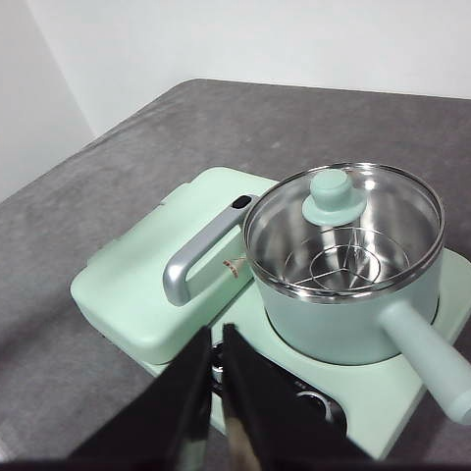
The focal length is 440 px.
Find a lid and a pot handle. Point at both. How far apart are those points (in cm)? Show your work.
Lid: pixel (378, 206), depth ≈ 38.9 cm
Pot handle: pixel (463, 392), depth ≈ 25.8 cm
Gap across the image ≈ 11.6 cm
Depth gap = 38.9 - 25.8 = 13.1 cm
Distance = √(gap across the image² + depth gap²) = √(11.6² + 13.1²) = 17.5 cm
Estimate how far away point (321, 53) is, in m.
0.837
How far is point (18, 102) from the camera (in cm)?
145.1
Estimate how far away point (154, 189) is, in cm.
76.1
